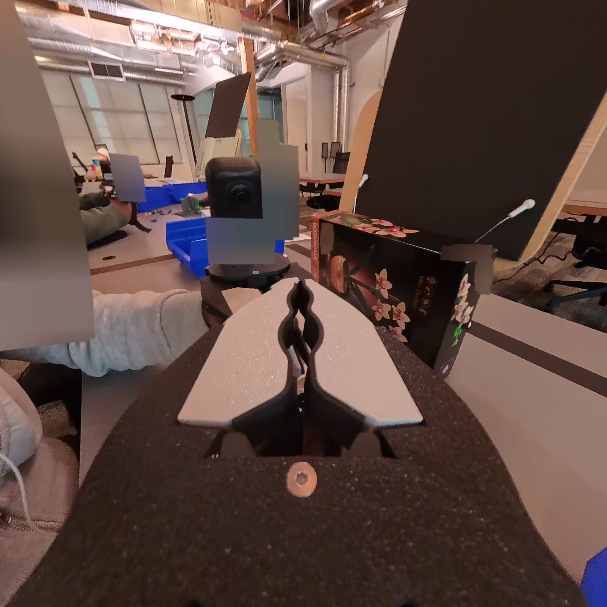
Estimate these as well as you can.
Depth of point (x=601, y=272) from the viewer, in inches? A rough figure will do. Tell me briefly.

Point (x=601, y=272) sits 89in from the camera.

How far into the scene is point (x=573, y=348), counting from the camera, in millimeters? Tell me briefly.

The camera is separated from point (x=573, y=348) by 419mm.

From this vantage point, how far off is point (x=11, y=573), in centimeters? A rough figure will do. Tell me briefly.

From the viewpoint of this photo, point (x=11, y=573) is 22cm away.

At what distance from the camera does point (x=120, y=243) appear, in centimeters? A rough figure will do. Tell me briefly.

Along the camera's viewing axis, point (x=120, y=243) is 90cm out.

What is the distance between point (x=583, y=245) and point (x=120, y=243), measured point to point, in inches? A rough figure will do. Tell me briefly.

Taking depth into account, point (x=583, y=245) and point (x=120, y=243) are 88in apart.

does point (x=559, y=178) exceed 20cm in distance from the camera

yes

